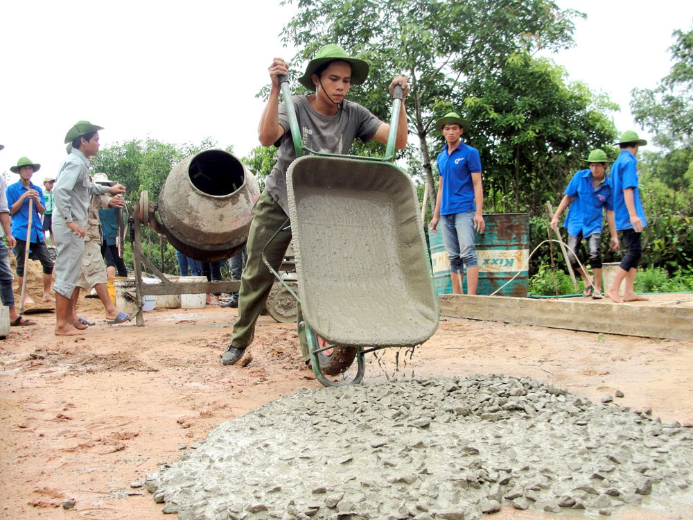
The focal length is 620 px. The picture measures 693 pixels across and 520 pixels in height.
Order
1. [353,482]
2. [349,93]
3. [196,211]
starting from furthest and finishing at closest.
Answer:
1. [349,93]
2. [196,211]
3. [353,482]

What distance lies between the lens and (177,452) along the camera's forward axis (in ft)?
7.38

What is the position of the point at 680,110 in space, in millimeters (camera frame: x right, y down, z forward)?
(13174, -5896, 24352)

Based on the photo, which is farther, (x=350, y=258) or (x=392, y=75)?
(x=392, y=75)

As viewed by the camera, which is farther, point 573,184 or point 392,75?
point 392,75

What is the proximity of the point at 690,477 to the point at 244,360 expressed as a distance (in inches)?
101

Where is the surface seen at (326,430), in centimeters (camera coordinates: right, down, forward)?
(-7, 62, 223)

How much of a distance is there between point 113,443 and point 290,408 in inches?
27.1

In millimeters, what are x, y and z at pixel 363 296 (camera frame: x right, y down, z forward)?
(82, 176, 2982)

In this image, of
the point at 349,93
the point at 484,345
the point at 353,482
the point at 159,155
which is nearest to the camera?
the point at 353,482

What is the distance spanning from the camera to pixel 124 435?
2.45 metres

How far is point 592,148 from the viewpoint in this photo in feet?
41.4

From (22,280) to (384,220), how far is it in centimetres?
622

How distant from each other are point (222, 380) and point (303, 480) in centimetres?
170

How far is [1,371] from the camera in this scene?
12.7ft

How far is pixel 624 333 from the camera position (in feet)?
14.4

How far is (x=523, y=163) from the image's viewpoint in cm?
1302

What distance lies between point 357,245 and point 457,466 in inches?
56.7

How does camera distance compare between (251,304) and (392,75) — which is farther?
(392,75)

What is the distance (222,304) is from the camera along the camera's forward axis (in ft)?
27.6

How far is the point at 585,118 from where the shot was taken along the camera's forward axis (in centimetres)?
1258

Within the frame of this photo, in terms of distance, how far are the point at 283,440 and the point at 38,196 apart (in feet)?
21.7

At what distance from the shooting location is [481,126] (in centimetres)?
1276
